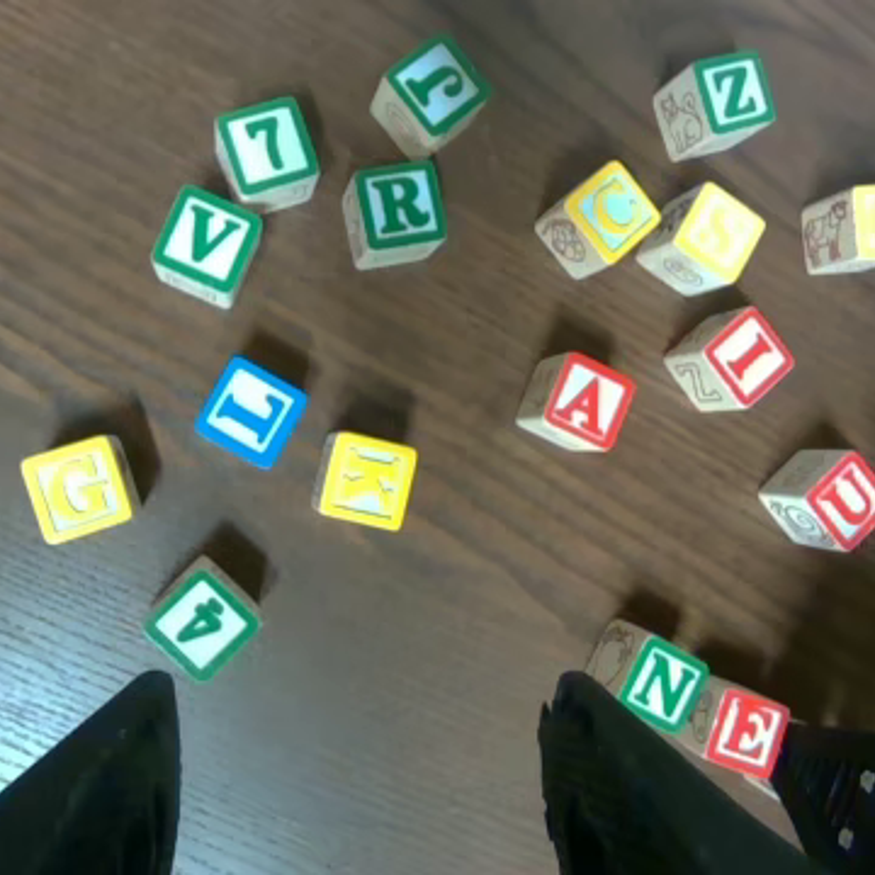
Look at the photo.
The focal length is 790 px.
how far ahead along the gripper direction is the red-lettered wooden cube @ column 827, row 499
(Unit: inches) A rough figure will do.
Estimated 8 inches.

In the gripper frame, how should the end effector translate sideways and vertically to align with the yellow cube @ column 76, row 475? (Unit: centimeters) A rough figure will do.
The alignment correction needed for the yellow cube @ column 76, row 475 in the gripper's frame is 9 centimeters left and 5 centimeters down.

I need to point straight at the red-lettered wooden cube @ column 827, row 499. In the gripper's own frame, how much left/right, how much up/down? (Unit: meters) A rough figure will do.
Move the gripper 0.19 meters right and 0.09 meters down.

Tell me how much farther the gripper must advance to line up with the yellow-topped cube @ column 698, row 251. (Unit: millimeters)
About 231 millimeters, forward only.

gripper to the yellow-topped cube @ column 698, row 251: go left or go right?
right

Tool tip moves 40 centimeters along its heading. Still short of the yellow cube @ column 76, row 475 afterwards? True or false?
false

